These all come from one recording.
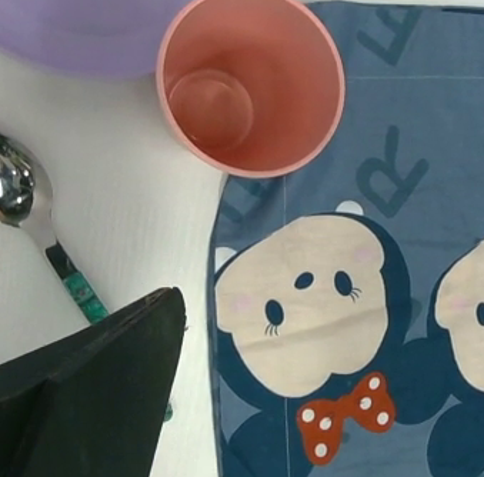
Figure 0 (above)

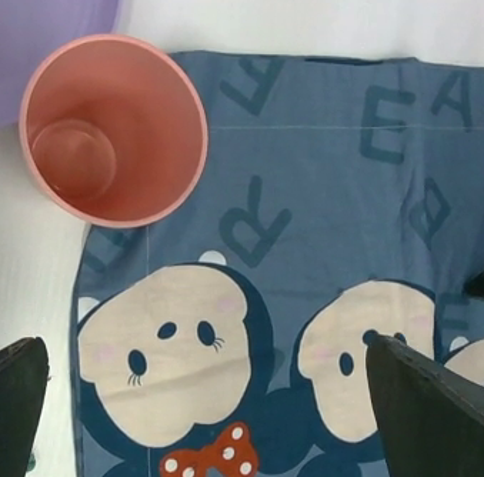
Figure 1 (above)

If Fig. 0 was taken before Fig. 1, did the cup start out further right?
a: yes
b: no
a
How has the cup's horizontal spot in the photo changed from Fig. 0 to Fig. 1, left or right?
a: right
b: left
b
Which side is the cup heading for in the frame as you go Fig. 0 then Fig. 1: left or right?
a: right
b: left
b
